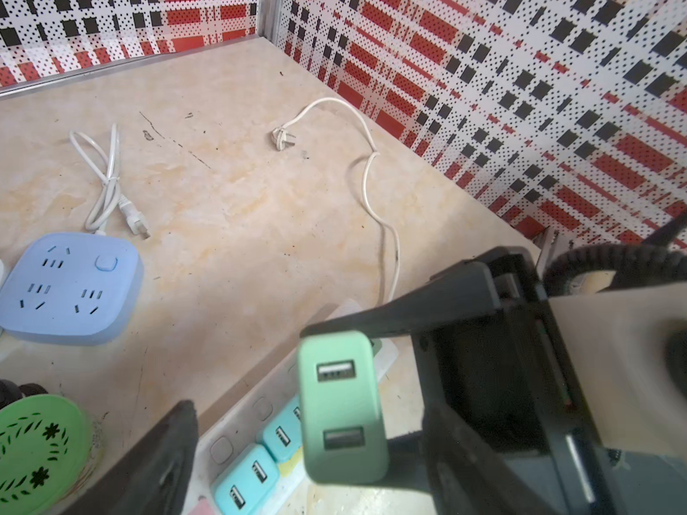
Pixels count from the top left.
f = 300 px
In an image editor, if I drag the blue socket hub at (x=69, y=289) horizontally until it overlaps the gripper, which direction, right or left, do I drag?
right
Scanning the photo bottom row first and moving up, which gets encountered earlier, the blue socket hub at (x=69, y=289) or the white power strip at (x=228, y=439)?
the white power strip
In this photo, which way should my eyes move to go from the green plug at (x=342, y=408) to the green round disc at (x=24, y=452), left or right?
left
Would the NumPy slice img[:, img.shape[1] // 2:] include the blue socket hub at (x=69, y=289)?
no
Say someone nudges the white power strip at (x=228, y=439) straight away from the middle of the picture. Would it slide left or right?
left
Does the green round disc at (x=24, y=452) fall inside the right half of the frame?
no
